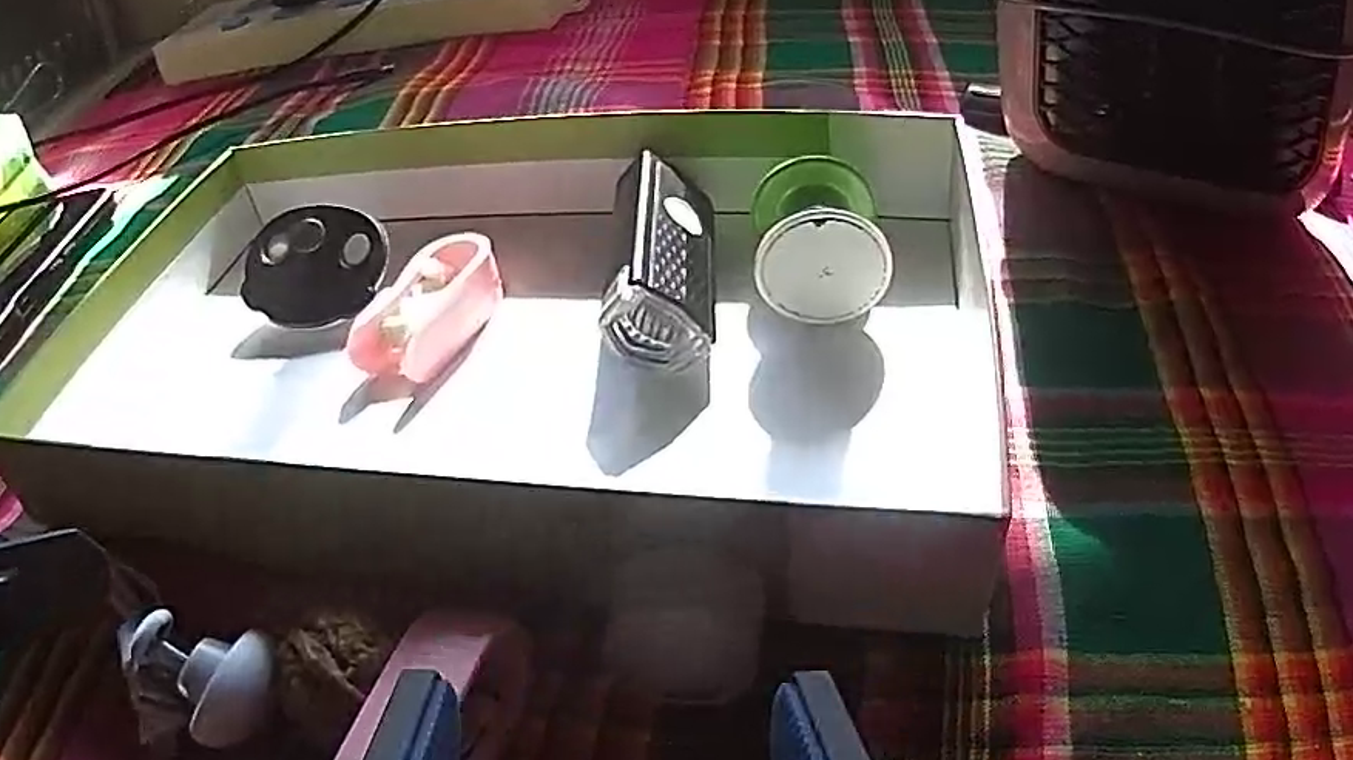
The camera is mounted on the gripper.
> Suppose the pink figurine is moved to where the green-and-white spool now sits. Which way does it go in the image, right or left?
Right
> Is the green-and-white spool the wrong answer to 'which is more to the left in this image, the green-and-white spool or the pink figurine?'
Yes
